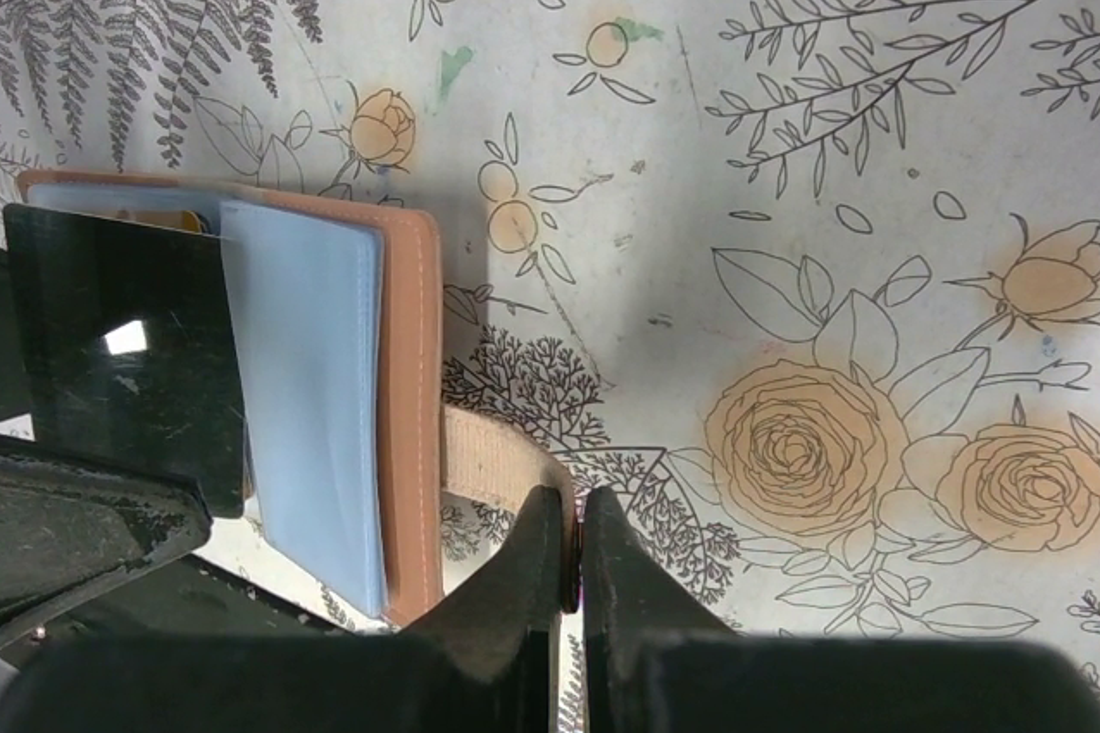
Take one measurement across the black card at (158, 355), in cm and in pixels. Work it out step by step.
Physical size ≈ 5.1 cm
Endpoints: (30, 374), (233, 345)
Apparent size = √((233 − 30)² + (374 − 345)²) = 205 px
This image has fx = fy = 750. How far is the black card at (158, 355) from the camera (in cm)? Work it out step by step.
Distance = focal length × physical size ÷ apparent size = 750 × 5.1 ÷ 205 = 18.7 cm
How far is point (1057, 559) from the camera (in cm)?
13.9
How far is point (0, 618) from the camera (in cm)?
13.3
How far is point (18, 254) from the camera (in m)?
0.176
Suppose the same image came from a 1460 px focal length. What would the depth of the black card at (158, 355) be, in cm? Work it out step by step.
Distance = focal length × physical size ÷ apparent size = 1460 × 5.1 ÷ 205 = 36.3 cm
